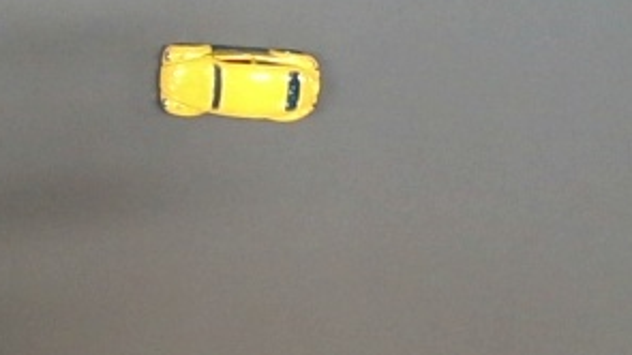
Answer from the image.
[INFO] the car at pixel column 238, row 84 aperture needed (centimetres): 5
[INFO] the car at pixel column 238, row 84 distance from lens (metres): 0.54
